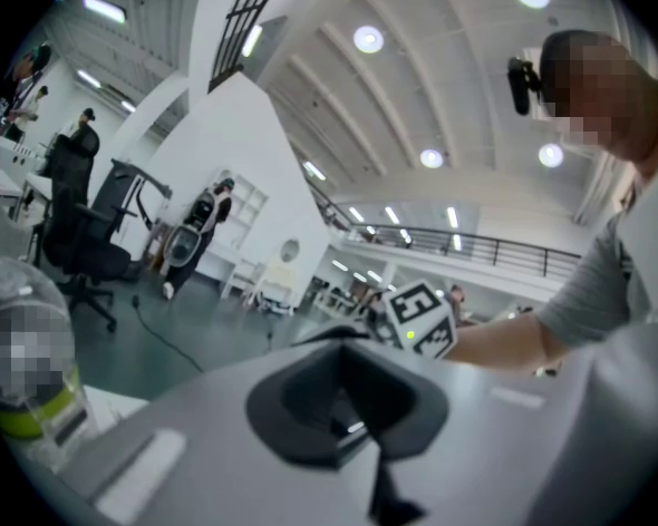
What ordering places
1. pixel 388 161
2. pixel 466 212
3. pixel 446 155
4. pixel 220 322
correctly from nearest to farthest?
pixel 220 322, pixel 446 155, pixel 466 212, pixel 388 161

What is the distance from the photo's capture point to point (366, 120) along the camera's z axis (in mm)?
4348

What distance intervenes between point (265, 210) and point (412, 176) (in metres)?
5.297

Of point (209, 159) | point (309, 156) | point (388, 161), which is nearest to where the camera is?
point (209, 159)

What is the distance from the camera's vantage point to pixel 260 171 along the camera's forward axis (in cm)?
261.4

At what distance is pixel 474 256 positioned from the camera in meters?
3.127

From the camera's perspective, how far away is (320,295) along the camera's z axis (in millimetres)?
8094

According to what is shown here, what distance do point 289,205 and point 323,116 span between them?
4.257 meters

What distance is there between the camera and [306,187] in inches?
130.68

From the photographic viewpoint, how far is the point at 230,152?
87.50 inches

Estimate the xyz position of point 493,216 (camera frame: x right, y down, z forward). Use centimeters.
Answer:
(421.7, -116.9, 310.9)

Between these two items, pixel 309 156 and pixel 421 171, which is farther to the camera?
pixel 309 156

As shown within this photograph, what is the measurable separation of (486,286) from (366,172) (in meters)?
6.183

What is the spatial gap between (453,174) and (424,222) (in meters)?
2.847

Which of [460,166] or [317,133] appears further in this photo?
[317,133]

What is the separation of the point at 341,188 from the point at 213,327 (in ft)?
26.047

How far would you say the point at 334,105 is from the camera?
402.1cm

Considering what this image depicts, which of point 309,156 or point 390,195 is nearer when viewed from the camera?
point 390,195

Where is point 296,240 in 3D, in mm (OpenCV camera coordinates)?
(-677, -467, 3393)

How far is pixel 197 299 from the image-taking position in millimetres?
1837

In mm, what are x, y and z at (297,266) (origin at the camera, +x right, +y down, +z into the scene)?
(-693, 87, 3629)

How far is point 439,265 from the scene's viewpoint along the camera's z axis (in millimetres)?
3640

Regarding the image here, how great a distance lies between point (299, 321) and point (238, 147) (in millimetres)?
3407
